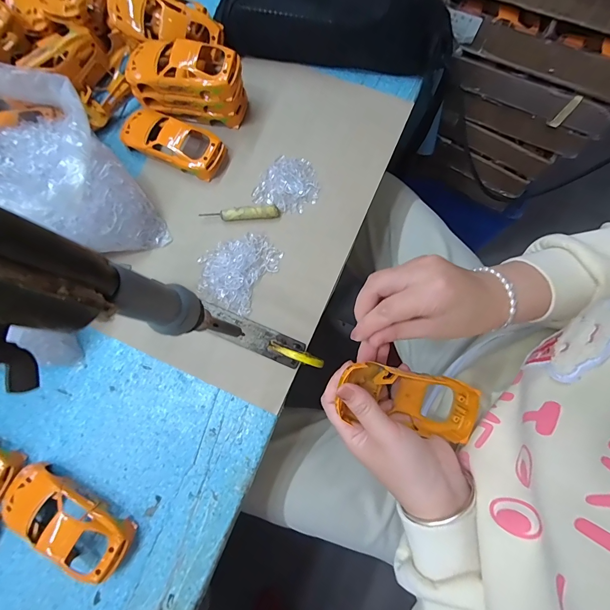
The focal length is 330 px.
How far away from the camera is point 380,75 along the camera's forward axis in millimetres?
428

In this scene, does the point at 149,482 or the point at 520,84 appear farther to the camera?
the point at 520,84

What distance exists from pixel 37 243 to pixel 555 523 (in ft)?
0.960

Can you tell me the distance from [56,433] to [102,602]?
0.163 metres

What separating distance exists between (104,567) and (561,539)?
1.170 feet

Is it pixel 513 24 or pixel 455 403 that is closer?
pixel 455 403

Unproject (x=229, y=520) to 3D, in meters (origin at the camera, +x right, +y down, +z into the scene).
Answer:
(-0.073, 0.207, 0.320)

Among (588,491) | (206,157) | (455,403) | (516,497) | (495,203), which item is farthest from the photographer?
(495,203)

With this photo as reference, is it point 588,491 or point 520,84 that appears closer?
point 588,491

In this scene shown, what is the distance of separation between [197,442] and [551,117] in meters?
0.692

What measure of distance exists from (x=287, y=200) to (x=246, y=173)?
62 millimetres

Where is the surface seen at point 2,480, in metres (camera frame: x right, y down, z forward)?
(-0.291, 0.168, 0.320)

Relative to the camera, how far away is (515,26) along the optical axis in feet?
1.594

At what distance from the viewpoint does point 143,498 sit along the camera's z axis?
32.8 cm

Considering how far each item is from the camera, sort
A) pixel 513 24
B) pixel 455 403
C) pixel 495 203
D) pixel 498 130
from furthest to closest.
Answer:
pixel 495 203
pixel 498 130
pixel 513 24
pixel 455 403

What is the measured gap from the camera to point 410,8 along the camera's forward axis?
372mm

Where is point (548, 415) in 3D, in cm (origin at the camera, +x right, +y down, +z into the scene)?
(17.5, 7.9, 23.9)

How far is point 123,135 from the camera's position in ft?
1.319

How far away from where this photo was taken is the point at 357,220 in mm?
386

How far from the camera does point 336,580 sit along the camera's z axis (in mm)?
1044

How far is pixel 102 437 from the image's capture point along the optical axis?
34.2 centimetres

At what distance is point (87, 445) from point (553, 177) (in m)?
0.820

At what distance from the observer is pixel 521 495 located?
24.2 centimetres
